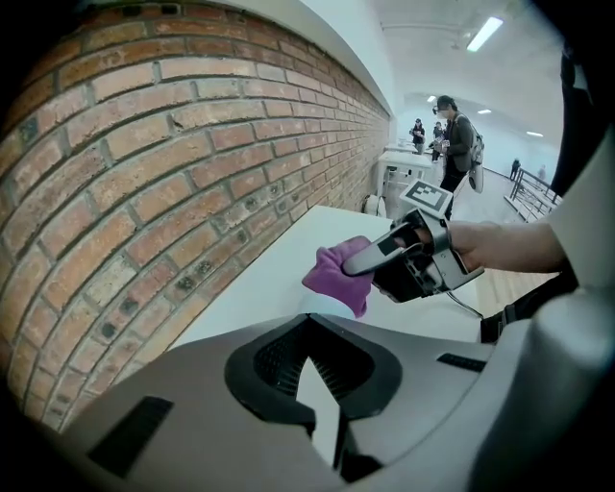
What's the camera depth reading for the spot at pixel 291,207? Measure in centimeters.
51.5 cm
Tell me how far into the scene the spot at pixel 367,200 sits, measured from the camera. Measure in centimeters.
151.6 cm
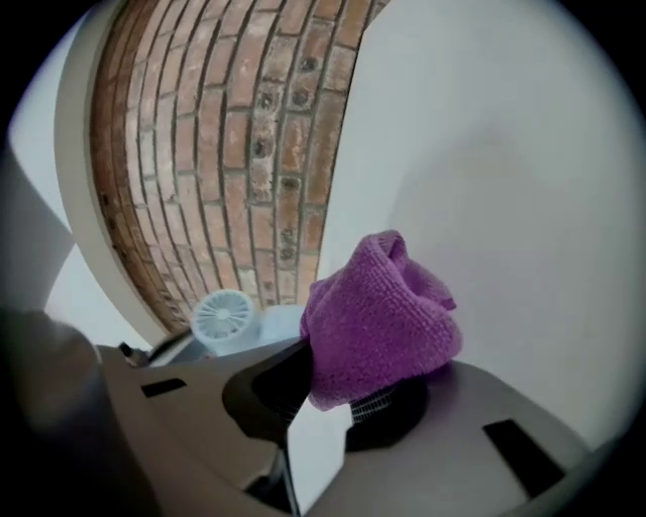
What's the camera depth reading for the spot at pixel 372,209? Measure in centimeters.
18.4 cm
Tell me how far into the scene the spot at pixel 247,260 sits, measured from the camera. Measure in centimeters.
38.8 cm
